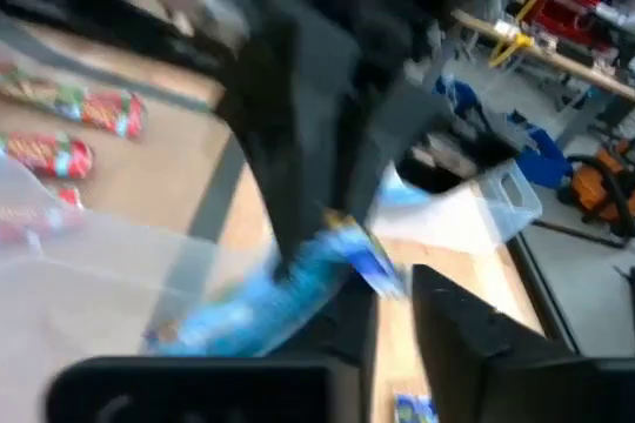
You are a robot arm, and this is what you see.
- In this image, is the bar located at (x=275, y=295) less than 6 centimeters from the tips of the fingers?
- yes
